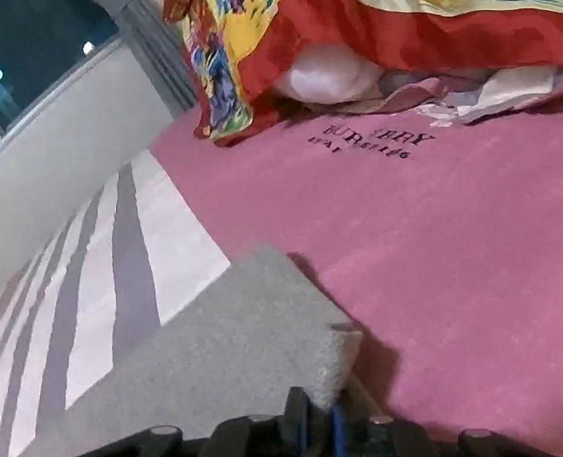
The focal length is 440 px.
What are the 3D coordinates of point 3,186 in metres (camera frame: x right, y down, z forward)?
(-1.244, -0.232, 1.724)

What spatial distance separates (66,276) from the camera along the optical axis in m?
0.602

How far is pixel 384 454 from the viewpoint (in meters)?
0.085

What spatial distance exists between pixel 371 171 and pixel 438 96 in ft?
0.357

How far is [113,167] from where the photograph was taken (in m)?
1.884

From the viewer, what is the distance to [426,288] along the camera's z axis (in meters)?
0.181

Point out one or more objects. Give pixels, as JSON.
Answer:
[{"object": "pants", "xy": [236, 356]}]

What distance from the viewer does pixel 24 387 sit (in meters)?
0.375

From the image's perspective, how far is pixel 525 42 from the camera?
9.85 inches

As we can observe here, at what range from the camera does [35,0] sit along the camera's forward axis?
5.315ft

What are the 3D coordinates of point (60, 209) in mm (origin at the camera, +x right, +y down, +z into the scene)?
(-991, -117, 1832)

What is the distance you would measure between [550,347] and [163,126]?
196.7 centimetres

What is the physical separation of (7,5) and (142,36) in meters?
0.718

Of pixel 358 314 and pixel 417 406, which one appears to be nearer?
pixel 417 406

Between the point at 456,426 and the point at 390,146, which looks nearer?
the point at 456,426

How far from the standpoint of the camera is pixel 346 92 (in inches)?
15.47

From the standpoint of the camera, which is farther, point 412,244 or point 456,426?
point 412,244

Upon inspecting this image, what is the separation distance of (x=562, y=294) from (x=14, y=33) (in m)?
2.201
